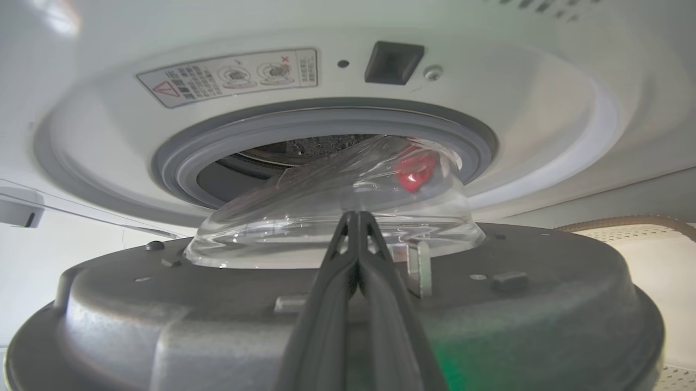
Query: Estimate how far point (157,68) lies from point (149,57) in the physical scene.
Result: ~0.6 centimetres
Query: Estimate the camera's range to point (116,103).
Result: ~11.1 centimetres
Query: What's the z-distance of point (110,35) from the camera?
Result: ~7.5 centimetres
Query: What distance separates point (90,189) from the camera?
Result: ~20.2 centimetres
